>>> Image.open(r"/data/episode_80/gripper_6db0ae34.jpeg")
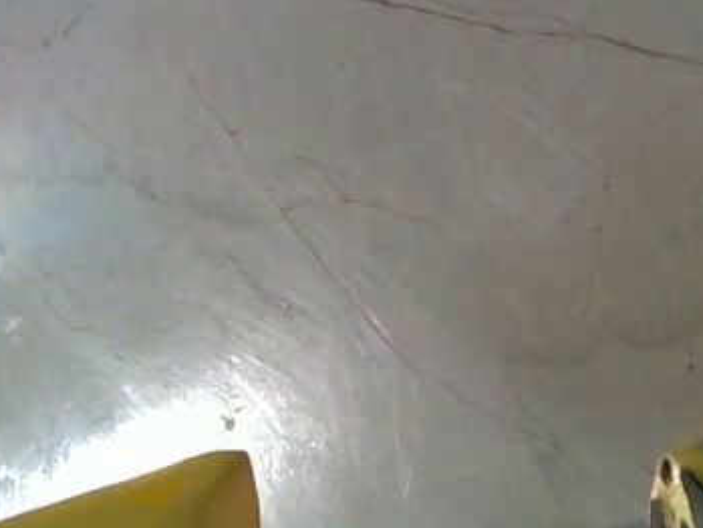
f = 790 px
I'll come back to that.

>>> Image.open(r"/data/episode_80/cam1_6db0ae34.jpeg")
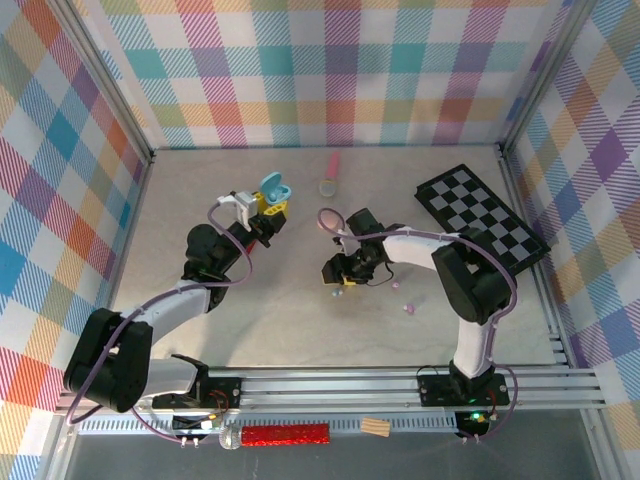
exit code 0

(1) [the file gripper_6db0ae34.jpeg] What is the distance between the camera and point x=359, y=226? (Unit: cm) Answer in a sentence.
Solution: The depth at point x=359, y=226 is 11.2 cm.
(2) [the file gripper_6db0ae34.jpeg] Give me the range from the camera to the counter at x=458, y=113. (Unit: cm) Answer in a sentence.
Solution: The counter at x=458, y=113 is at a depth of 9.3 cm.
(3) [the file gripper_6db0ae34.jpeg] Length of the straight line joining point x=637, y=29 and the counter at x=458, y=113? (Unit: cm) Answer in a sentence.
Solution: Measured in 3D, the distance from point x=637, y=29 to the counter at x=458, y=113 is 2.5 cm.
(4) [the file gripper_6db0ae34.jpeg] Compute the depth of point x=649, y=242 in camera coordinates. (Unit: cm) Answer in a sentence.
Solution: From where the picture was taken, point x=649, y=242 is about 8.1 cm away.
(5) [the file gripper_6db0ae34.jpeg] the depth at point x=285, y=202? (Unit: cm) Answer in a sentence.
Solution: Point x=285, y=202 sits 12.2 cm from the camera.
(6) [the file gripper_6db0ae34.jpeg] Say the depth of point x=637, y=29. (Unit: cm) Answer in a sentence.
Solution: Point x=637, y=29 has a depth from the camera of 7.3 cm.
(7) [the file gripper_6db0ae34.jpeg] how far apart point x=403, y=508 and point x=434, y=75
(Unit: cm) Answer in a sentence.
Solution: Point x=403, y=508 and point x=434, y=75 are 7.0 cm apart.
